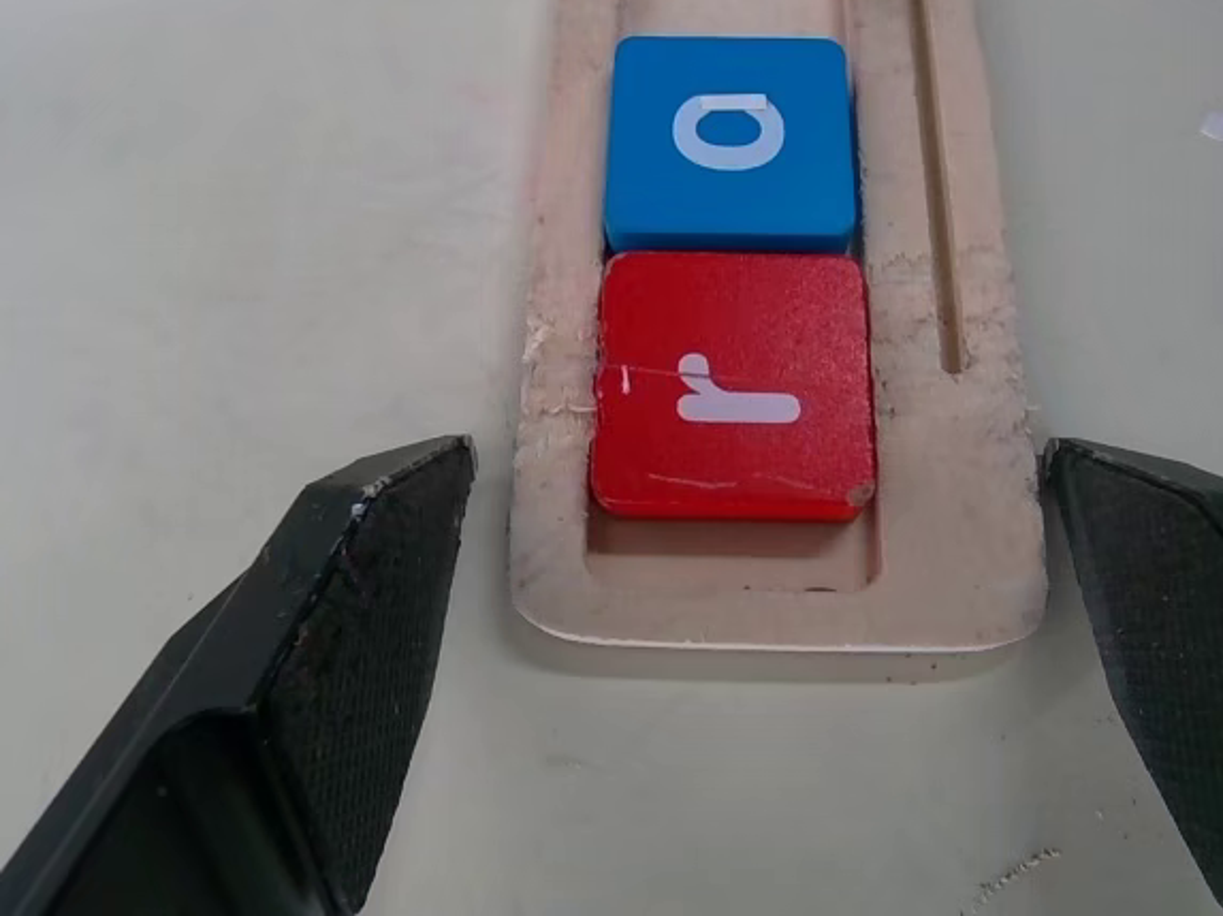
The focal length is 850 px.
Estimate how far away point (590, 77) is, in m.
0.116
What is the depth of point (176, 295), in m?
0.111
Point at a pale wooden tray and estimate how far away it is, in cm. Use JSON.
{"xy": [935, 573], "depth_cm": 9.4}
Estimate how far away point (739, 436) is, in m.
0.093
